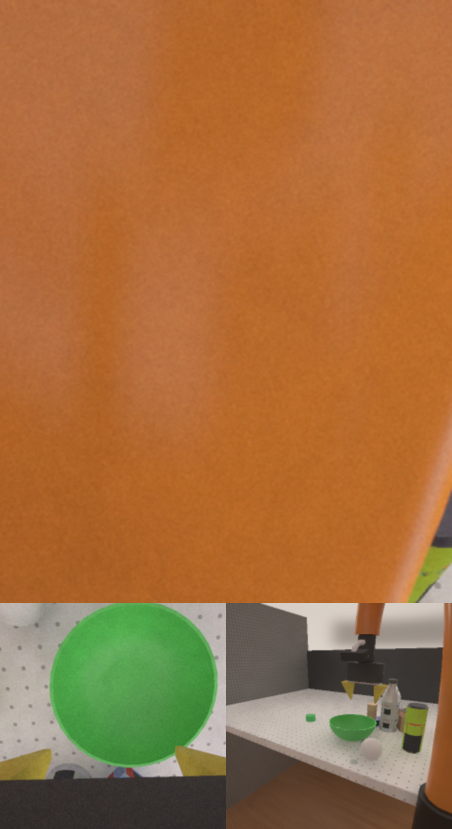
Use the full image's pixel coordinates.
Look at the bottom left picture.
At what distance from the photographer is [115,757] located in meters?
0.221

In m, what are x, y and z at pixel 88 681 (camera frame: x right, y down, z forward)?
(-0.026, -0.038, 0.234)

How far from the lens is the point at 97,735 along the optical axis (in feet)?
0.767

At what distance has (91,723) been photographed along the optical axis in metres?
0.236

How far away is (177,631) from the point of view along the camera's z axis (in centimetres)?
19.5

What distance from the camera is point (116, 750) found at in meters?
0.230

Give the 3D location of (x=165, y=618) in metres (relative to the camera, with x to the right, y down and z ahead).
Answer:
(0.047, -0.086, 0.184)

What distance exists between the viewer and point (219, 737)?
0.269 m

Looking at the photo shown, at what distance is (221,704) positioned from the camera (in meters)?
0.255

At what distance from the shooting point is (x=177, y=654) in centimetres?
21.6

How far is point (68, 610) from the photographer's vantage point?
0.219 metres
